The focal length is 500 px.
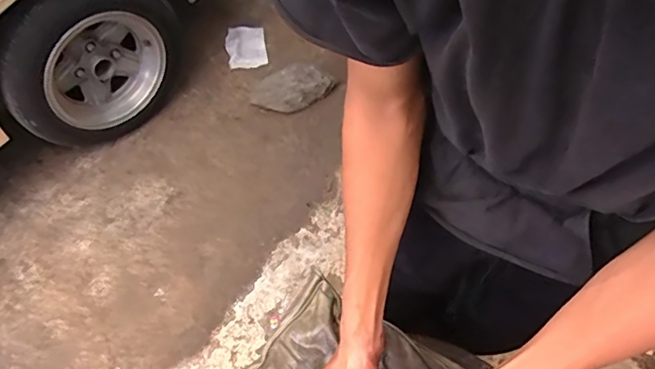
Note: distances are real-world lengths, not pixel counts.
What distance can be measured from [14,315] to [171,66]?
0.826 meters

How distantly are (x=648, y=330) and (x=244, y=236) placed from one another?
112.3 cm

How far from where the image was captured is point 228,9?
1.785 m

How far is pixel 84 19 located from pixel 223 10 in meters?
0.616

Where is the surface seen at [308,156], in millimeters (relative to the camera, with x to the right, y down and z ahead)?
(-54, -80, 1473)

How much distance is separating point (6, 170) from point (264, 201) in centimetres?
71.4

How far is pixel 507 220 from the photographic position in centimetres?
44.2

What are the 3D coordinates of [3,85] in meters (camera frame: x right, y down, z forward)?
(-0.769, -0.233, 1.207)

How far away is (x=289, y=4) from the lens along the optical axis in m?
0.370

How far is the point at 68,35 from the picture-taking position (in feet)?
4.008

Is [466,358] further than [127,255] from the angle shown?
No

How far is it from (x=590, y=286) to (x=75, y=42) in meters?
1.291

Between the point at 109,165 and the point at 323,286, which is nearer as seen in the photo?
the point at 323,286

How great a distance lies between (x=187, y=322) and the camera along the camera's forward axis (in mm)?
1275

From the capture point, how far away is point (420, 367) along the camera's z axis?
0.715 meters

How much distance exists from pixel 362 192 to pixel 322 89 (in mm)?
1171

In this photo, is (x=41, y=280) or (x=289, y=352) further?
(x=41, y=280)

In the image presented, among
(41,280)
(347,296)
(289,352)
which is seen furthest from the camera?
(41,280)

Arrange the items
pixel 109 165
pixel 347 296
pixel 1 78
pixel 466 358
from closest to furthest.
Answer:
pixel 347 296 → pixel 466 358 → pixel 1 78 → pixel 109 165

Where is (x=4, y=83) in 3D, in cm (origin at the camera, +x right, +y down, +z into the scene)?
(-76.5, -23.7, 120.3)

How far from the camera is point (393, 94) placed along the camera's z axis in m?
0.403

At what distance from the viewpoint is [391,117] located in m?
0.424

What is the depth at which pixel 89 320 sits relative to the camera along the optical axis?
1297 mm
